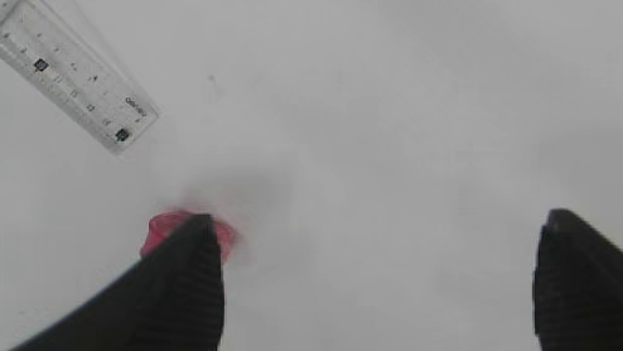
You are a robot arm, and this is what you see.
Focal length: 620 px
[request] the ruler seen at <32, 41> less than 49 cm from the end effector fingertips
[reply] yep
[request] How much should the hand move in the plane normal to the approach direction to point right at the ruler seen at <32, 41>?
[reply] left by 16.3 cm, down by 2.6 cm
